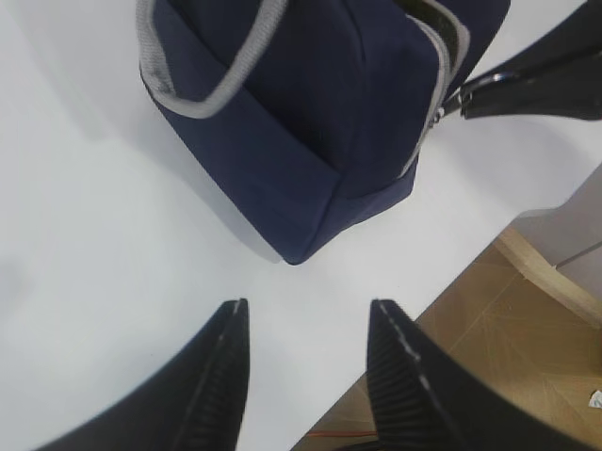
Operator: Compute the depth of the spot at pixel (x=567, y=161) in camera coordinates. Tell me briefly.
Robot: The range from the camera to the spot at pixel (x=567, y=161) is 0.482 meters.
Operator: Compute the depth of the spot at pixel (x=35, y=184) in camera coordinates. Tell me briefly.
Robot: The range from the camera to the spot at pixel (x=35, y=184) is 0.352 meters.
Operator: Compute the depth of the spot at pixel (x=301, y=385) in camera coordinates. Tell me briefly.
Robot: The range from the camera to the spot at pixel (x=301, y=385) is 0.329 meters.
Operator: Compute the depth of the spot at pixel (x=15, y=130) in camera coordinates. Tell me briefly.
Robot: The range from the camera to the spot at pixel (x=15, y=130) is 0.368 meters.
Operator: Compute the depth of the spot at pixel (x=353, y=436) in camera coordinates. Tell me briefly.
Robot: The range from the camera to the spot at pixel (x=353, y=436) is 1.082 meters.
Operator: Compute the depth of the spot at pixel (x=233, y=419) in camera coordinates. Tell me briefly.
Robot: The range from the camera to the spot at pixel (x=233, y=419) is 0.100 meters.
